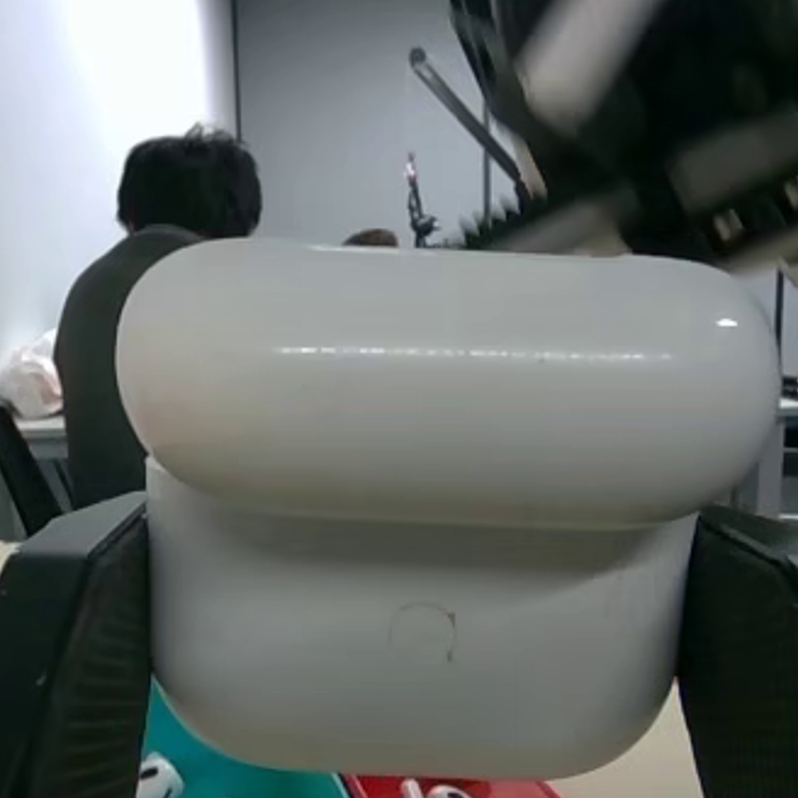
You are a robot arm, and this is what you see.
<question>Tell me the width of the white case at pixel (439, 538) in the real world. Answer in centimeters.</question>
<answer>5.0</answer>
